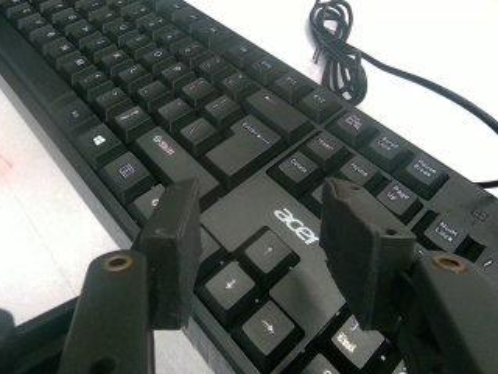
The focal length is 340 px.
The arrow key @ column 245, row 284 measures 0.017 m across.
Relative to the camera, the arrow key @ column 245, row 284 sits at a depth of 0.119 m.
